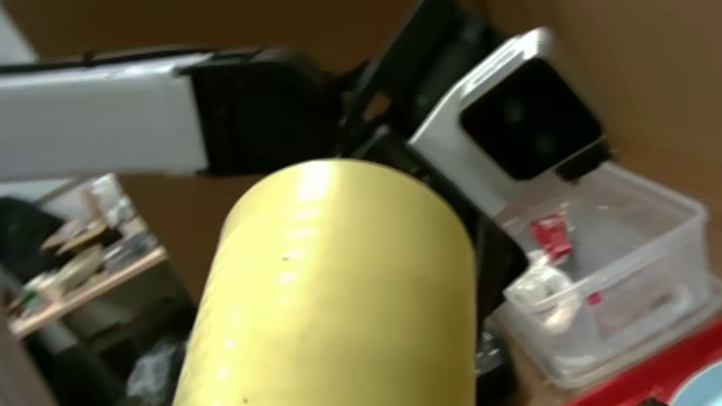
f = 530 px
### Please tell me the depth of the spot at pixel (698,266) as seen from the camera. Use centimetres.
44.3 cm

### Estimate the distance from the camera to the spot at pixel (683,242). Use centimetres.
42.5 cm

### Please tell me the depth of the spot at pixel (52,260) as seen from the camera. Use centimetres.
242.6 cm

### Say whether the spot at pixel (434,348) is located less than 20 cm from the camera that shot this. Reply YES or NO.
YES

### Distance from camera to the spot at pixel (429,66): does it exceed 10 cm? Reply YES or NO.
YES

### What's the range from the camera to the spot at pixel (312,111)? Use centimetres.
26.1 cm

